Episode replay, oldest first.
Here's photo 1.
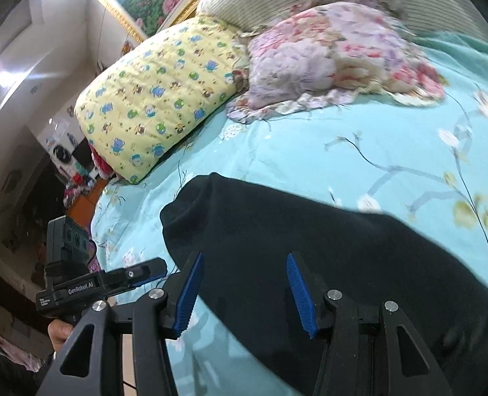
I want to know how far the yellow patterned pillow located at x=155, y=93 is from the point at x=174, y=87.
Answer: 4.9 centimeters
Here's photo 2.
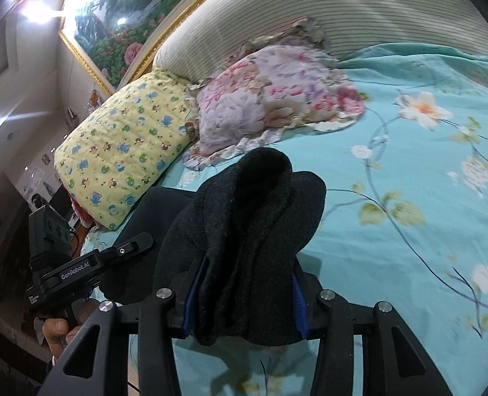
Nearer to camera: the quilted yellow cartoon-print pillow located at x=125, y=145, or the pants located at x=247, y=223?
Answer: The pants
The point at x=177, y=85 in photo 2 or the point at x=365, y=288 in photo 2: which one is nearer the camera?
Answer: The point at x=365, y=288 in photo 2
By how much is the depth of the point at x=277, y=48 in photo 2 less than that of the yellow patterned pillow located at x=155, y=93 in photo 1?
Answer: 6.2 centimeters
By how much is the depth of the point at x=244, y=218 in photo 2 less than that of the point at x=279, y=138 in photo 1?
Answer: 21.7 centimeters
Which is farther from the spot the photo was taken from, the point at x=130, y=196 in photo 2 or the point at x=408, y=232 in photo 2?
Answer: The point at x=130, y=196 in photo 2
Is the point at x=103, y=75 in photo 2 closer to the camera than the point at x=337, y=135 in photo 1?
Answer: Nope
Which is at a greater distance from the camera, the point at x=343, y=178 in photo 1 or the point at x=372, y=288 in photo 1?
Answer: The point at x=343, y=178 in photo 1
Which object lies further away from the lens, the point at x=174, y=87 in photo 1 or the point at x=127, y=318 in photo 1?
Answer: The point at x=174, y=87 in photo 1
